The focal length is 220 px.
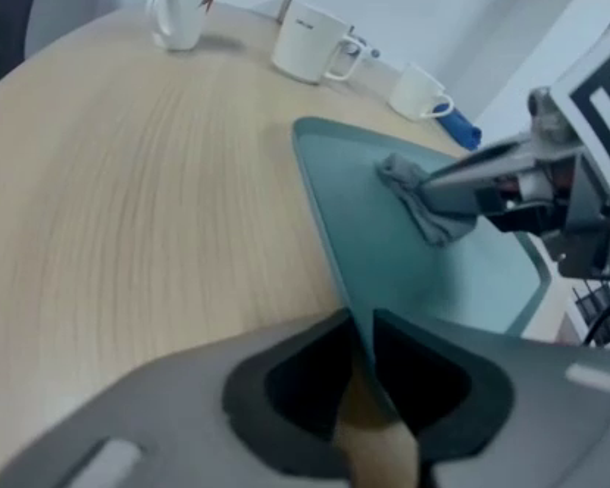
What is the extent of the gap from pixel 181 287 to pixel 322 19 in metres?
0.310

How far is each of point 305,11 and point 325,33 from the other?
38 mm

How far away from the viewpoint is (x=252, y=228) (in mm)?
129

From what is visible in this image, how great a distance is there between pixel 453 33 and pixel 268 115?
3.650 ft

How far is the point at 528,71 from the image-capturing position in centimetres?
50.0

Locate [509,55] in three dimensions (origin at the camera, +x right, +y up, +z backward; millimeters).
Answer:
(923, 854, -513)

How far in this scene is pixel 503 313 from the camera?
0.478ft

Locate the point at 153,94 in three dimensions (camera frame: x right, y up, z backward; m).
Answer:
(-0.139, 0.121, -0.153)

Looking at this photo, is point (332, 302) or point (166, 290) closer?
point (166, 290)

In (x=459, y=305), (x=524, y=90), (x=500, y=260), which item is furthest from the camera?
(x=524, y=90)

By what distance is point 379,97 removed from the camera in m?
0.363

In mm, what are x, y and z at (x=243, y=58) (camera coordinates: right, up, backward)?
(-100, 256, -248)

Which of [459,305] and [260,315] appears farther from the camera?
[459,305]

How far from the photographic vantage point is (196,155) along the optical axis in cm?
14.0

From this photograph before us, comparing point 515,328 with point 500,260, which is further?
point 500,260

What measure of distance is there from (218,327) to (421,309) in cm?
12.5

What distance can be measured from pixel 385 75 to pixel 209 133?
654 mm

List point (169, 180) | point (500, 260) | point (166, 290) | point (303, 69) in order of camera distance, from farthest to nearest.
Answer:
point (303, 69), point (500, 260), point (169, 180), point (166, 290)

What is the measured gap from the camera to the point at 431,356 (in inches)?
2.60

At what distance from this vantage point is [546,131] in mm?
76

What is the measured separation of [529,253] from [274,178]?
1.112 ft

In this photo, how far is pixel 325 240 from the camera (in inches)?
5.55

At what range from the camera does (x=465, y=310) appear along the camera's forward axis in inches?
5.65
